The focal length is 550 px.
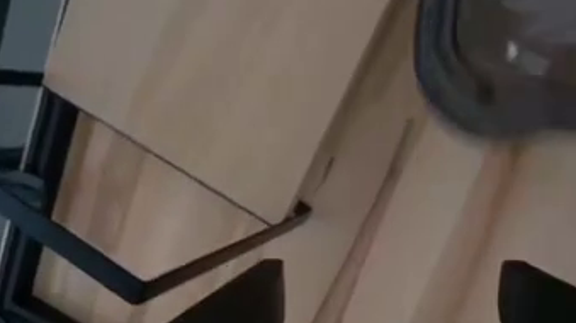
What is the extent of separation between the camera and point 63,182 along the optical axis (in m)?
0.45

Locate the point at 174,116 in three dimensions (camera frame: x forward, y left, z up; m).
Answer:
(0.357, 0.070, 0.028)

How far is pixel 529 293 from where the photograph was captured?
0.09m

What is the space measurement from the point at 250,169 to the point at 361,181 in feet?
0.24

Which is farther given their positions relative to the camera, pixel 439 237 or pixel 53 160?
pixel 53 160

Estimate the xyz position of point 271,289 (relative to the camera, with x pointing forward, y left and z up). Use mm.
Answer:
(90, 3, -21)

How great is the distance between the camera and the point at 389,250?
0.36m

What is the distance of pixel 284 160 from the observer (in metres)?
0.33

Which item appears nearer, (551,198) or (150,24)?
(551,198)

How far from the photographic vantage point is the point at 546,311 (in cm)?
8.1

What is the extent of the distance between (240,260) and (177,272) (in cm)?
16.6

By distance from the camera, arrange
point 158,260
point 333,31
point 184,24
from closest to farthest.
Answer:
point 333,31, point 184,24, point 158,260

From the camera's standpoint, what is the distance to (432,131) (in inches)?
13.40

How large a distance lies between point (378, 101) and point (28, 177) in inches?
10.56

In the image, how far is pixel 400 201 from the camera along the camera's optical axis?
0.35 m

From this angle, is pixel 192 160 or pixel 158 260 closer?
pixel 192 160

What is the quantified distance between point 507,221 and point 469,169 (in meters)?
0.04

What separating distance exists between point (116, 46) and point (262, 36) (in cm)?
10.1

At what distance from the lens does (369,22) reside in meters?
0.30

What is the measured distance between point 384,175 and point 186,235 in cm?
15.6

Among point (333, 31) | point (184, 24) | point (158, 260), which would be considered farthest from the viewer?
point (158, 260)

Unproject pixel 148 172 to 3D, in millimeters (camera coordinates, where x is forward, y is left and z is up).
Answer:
(421, 101, -9)

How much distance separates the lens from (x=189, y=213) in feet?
1.35
